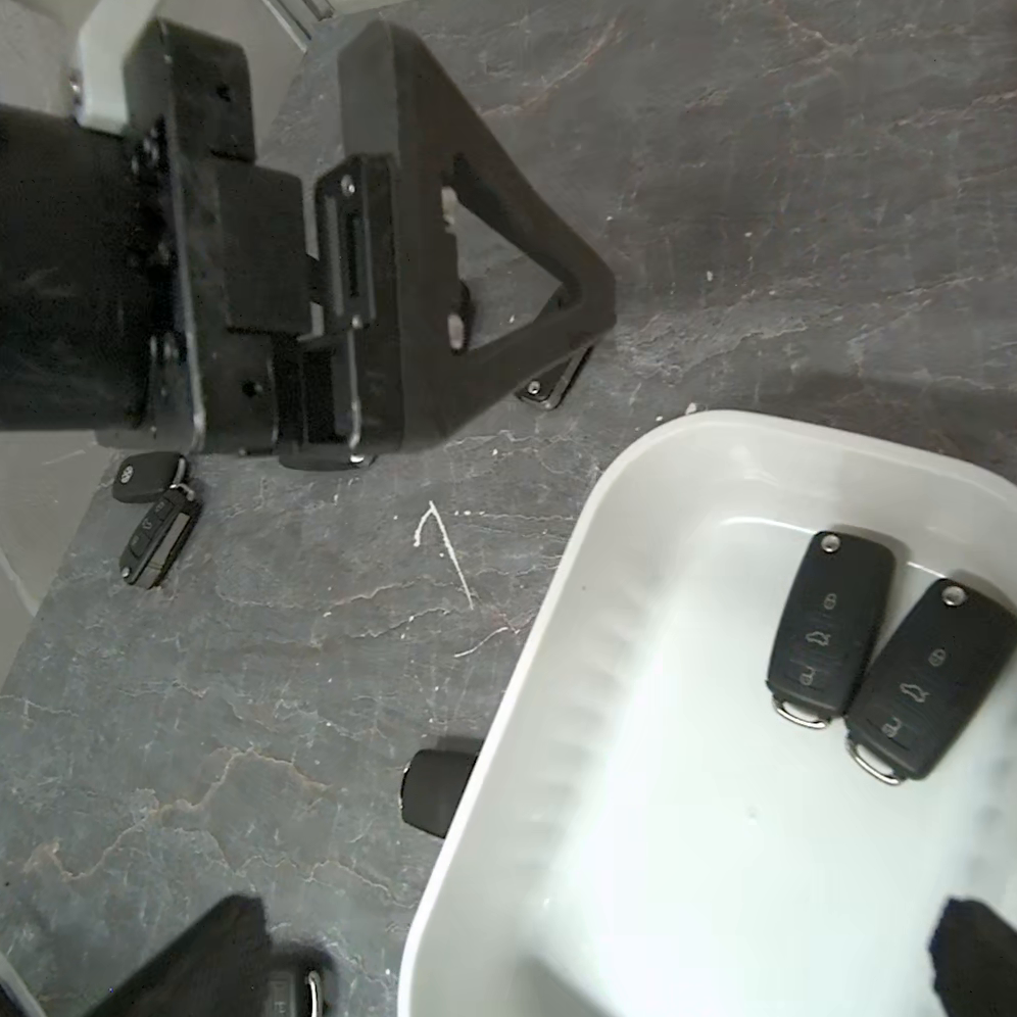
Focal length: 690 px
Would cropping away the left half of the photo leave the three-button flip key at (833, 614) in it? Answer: yes
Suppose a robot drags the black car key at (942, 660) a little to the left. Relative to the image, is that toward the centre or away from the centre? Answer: toward the centre
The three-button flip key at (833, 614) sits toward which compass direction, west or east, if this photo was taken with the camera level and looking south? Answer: west
